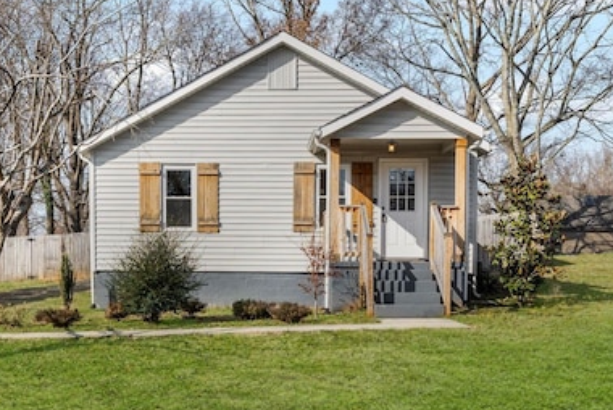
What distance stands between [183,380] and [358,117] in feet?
21.8

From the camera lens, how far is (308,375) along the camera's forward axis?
876cm

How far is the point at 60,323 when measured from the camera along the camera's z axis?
12.8m

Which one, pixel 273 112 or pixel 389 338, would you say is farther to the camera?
pixel 273 112

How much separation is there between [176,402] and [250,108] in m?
9.24

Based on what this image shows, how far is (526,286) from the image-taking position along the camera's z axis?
13984 mm

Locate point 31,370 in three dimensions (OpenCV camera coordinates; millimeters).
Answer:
(-3367, 2025, 8996)

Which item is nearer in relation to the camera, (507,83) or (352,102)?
(352,102)

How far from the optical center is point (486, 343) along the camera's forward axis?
34.7 feet

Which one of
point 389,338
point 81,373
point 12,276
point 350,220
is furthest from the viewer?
point 12,276

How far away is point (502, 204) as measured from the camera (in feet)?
46.3

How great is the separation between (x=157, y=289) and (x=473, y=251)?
705 cm

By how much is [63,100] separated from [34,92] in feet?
4.29

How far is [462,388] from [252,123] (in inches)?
356

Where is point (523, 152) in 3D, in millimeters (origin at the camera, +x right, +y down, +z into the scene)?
(8181, -1985, 28959)

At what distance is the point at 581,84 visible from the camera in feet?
94.6

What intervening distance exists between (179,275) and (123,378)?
195 inches

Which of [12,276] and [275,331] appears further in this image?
[12,276]

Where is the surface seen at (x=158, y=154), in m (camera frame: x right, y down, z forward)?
(-3.13, -1.08, 15.73)

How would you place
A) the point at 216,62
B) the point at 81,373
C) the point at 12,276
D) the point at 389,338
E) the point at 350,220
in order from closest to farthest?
the point at 81,373 → the point at 389,338 → the point at 350,220 → the point at 12,276 → the point at 216,62

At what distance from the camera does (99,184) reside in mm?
15676

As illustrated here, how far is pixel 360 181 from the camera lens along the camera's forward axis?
1617cm

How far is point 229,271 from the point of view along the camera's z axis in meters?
15.8
